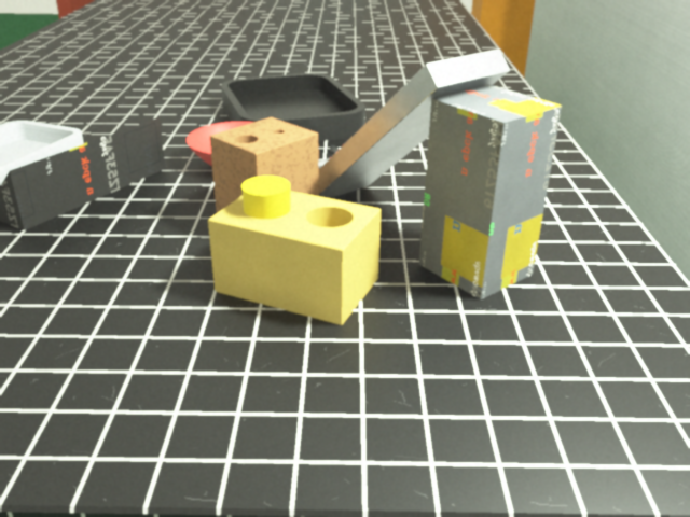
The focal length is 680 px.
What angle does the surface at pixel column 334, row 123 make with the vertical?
Around 0 deg
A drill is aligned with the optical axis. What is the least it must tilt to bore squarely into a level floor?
Around 60 deg
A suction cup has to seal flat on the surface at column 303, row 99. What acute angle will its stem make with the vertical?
Around 0 deg
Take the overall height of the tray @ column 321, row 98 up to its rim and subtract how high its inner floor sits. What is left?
Around 18 mm
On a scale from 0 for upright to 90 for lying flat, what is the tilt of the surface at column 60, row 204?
Around 0 deg
